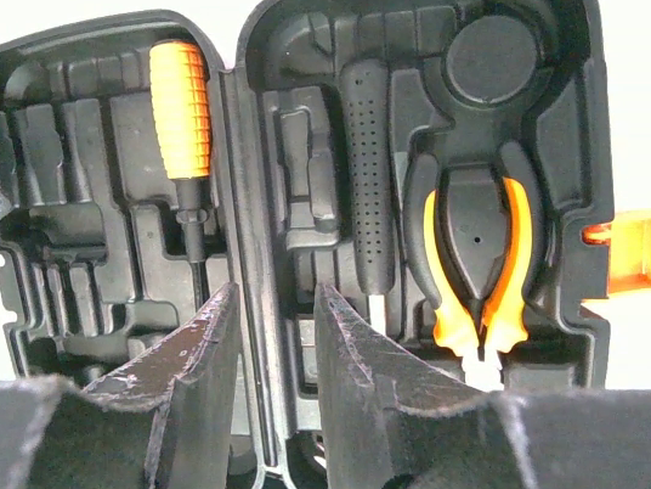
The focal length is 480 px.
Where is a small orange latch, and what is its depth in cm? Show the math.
Location: (628, 249)
Opposite edges: (623, 211), (635, 289)
Apparent size = sqrt((635 - 623)^2 + (289 - 211)^2) = 79 px
Actual size ≈ 3.7 cm
Depth = focal length * actual size / apparent size = 480 * 3.7 / 79 = 22.5 cm
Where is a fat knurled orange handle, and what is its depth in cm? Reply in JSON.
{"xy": [182, 110], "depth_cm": 22.1}
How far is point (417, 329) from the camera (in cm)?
22.5
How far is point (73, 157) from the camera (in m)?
0.25
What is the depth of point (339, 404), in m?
0.08
